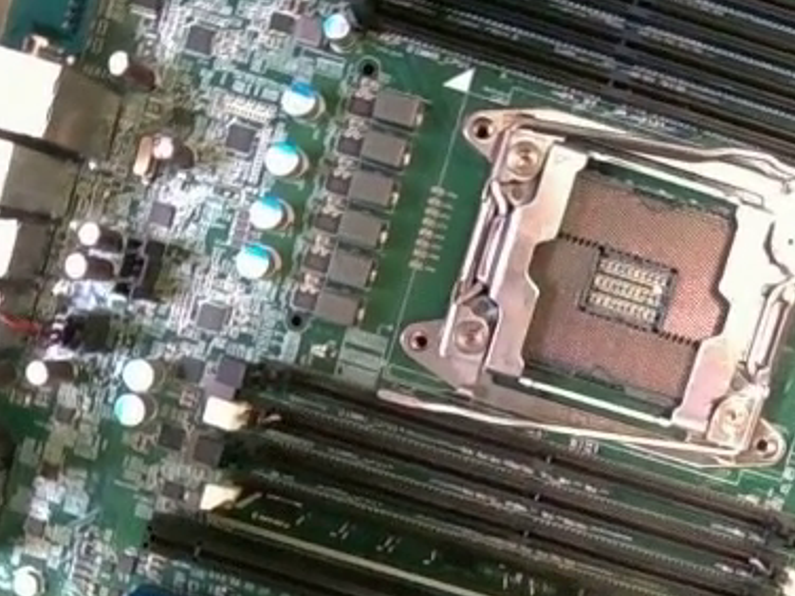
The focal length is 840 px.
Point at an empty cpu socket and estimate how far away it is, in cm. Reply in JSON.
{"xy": [609, 280], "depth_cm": 21.2}
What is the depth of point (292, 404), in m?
0.213
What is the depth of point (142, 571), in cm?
22.2
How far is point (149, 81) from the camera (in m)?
0.207
